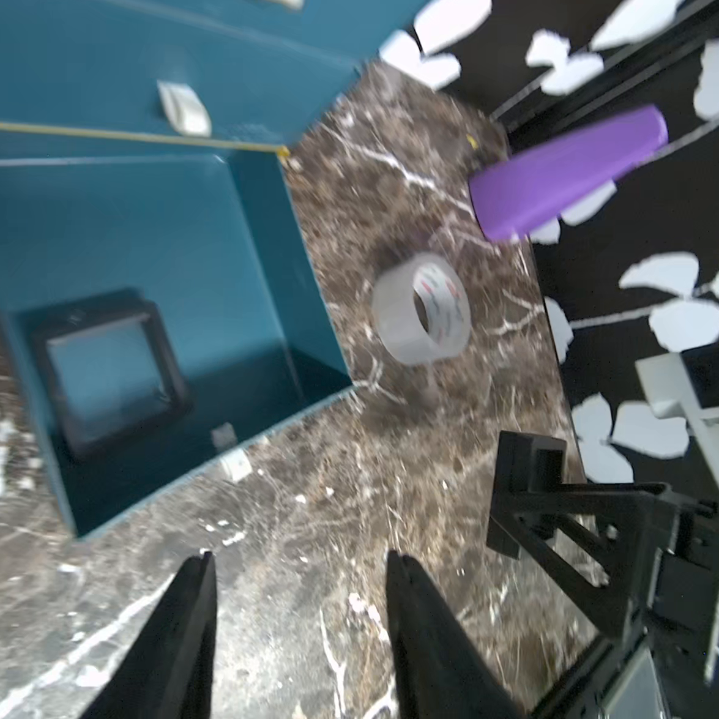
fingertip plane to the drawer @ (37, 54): 4.8 inches
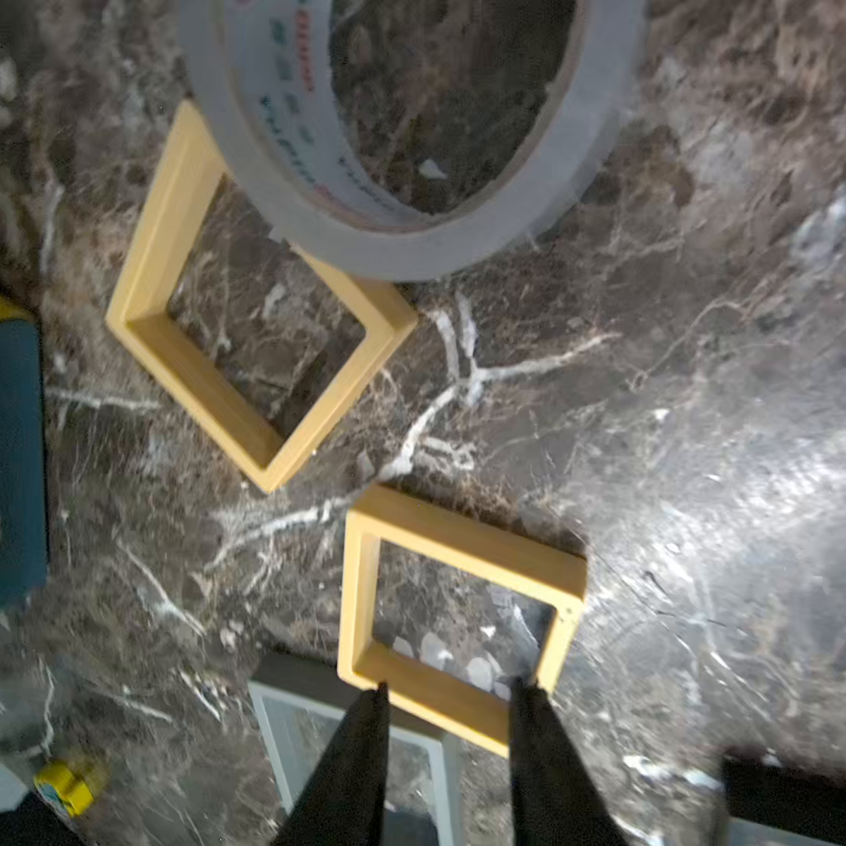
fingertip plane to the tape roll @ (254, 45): 2.9 inches
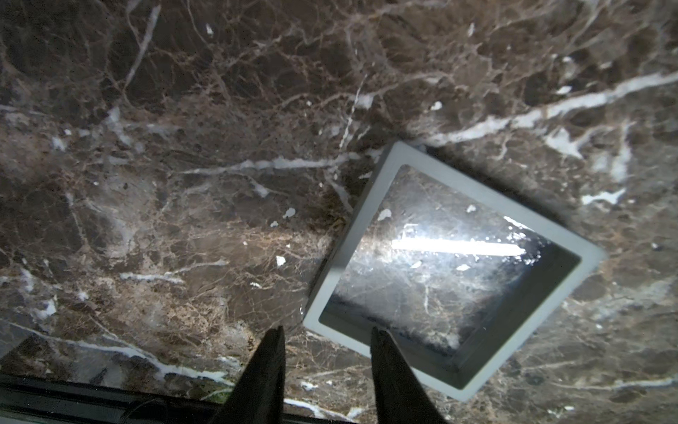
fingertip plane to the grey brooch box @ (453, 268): 1.8 inches
